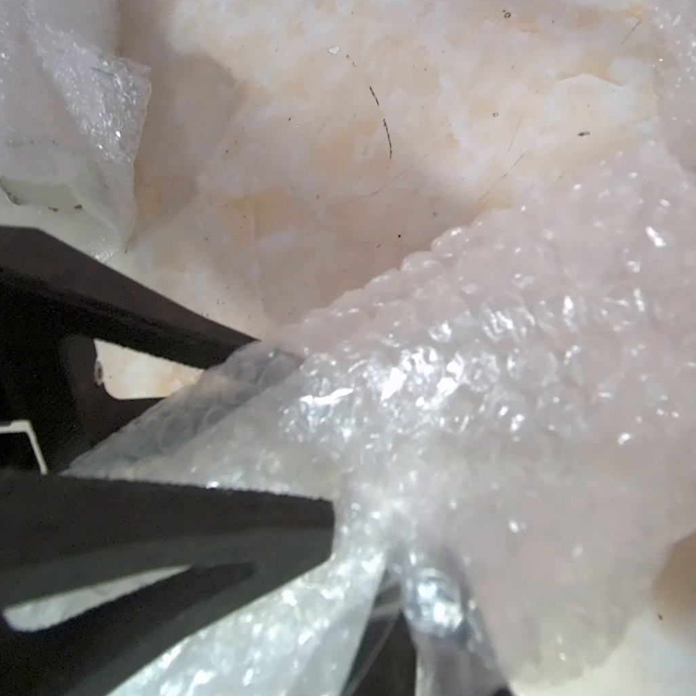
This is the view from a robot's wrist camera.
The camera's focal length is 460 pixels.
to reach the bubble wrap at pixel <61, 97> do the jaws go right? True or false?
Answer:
False.
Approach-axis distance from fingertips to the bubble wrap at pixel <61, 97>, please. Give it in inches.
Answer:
9.0 inches.
